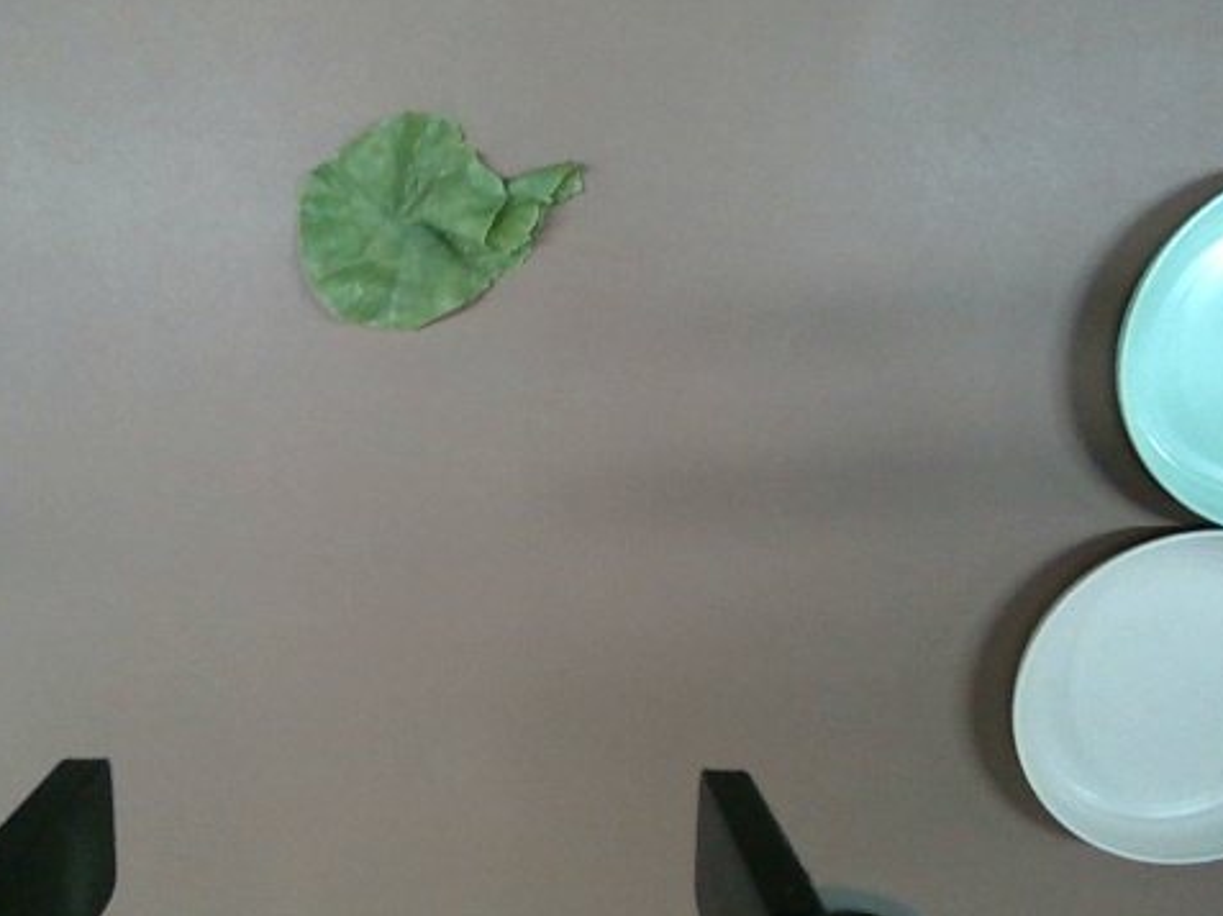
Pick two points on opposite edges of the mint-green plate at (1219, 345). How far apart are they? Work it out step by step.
Real size ≈ 15.8 cm
Edges: (1198, 211), (1198, 514)
Apparent size = 514 − 211 = 303 px
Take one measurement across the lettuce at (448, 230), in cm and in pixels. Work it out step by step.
Real size ≈ 10.2 cm
Edges: (370, 131), (492, 286)
Apparent size = √((492 − 370)² + (286 − 131)²) = 197 px
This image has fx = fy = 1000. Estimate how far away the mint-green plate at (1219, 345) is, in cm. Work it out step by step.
Depth = focal length × real size / apparent size = 1000 × 15.8 / 303 = 52.1 cm
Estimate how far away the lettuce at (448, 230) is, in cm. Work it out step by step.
Depth = focal length × real size / apparent size = 1000 × 10.2 / 197 = 51.8 cm
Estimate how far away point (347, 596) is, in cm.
57.0
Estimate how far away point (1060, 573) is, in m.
0.558
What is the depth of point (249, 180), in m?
0.529
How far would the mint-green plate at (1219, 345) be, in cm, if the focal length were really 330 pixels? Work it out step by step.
Depth = focal length × real size / apparent size = 330 × 15.8 / 303 = 17.2 cm
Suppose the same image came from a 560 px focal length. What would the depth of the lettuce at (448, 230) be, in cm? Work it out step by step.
Depth = focal length × real size / apparent size = 560 × 10.2 / 197 = 29.0 cm
